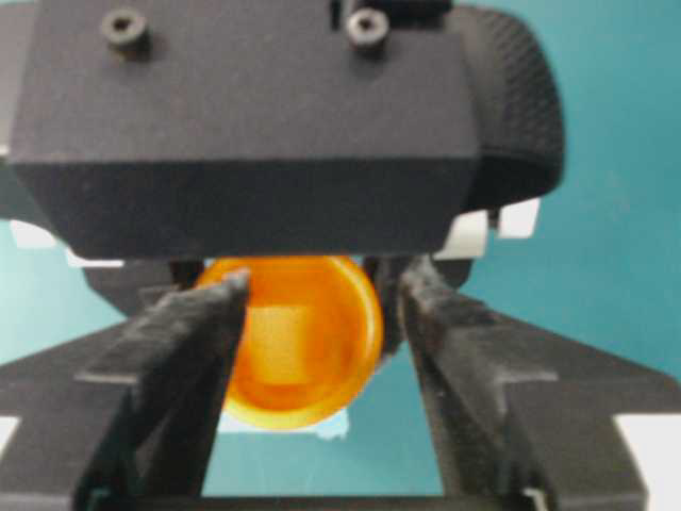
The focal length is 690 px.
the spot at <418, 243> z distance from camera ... 9 cm
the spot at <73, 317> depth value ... 31 cm
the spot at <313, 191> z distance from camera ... 8 cm
